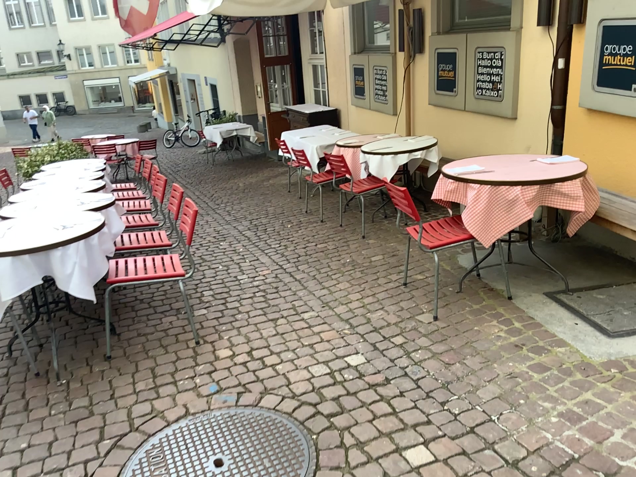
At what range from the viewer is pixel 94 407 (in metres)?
2.44

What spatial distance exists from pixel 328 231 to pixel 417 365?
255 centimetres

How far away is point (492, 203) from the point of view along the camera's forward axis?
113 inches

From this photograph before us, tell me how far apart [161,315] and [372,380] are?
5.25 ft

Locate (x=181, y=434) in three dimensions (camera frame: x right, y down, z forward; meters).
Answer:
(-0.54, 0.81, 2.18)

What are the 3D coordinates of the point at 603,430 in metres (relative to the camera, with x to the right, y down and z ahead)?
(1.08, 0.71, 1.97)

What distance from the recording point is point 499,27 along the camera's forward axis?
439cm

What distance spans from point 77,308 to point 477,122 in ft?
12.2

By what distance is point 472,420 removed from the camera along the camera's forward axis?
2.11 meters

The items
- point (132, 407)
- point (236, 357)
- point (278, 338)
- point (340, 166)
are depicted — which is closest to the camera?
point (132, 407)

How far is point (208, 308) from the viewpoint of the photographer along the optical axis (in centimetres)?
348

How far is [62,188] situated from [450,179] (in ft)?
9.57

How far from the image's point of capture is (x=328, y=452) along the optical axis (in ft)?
6.57

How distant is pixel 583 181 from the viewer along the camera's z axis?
2842 mm

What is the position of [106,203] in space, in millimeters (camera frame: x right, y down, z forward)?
(-1386, -236, 3566)

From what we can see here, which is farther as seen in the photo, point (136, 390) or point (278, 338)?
point (278, 338)

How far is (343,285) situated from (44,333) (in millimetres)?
1923

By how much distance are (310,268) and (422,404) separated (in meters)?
1.95

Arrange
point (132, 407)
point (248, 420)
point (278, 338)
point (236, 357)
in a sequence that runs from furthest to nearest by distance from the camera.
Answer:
point (278, 338) > point (236, 357) > point (132, 407) > point (248, 420)

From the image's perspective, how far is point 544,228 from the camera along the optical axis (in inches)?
160

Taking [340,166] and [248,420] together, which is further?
[340,166]

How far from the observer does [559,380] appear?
2289 millimetres

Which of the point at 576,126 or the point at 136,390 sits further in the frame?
the point at 576,126
